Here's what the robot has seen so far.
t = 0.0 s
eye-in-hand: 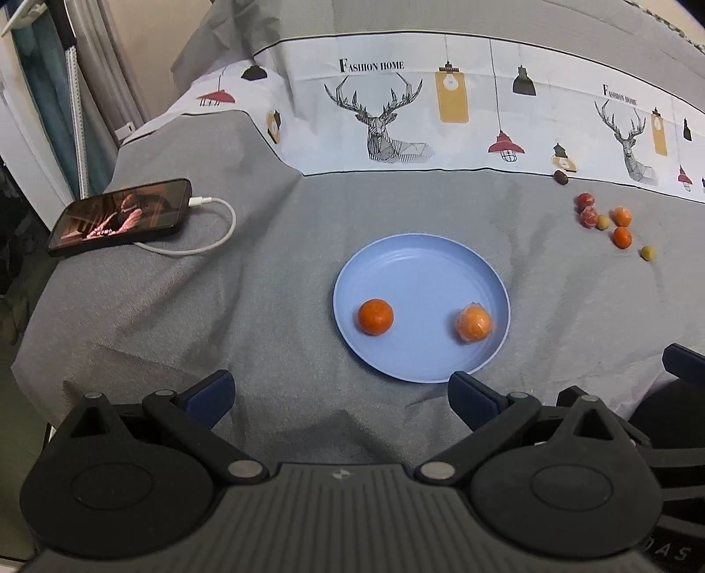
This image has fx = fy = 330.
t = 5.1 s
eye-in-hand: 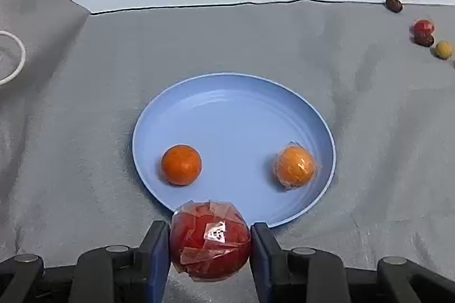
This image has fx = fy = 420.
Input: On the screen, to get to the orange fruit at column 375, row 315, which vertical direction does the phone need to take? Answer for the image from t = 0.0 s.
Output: down
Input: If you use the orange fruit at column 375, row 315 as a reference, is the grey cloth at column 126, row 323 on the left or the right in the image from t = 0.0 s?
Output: left
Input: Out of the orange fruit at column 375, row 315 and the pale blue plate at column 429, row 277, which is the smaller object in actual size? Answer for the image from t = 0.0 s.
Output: orange fruit
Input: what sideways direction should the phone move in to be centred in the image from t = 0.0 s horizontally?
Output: right
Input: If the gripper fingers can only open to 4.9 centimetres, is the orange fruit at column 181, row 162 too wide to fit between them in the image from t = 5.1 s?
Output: no
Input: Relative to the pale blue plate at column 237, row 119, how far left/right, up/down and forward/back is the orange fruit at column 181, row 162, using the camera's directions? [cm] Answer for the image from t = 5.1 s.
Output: left 5.7, then down 4.2, then back 7.2
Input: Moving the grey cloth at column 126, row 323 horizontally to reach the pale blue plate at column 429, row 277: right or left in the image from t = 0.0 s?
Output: right
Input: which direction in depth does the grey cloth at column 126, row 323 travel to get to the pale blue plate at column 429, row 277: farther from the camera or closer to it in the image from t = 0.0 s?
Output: farther
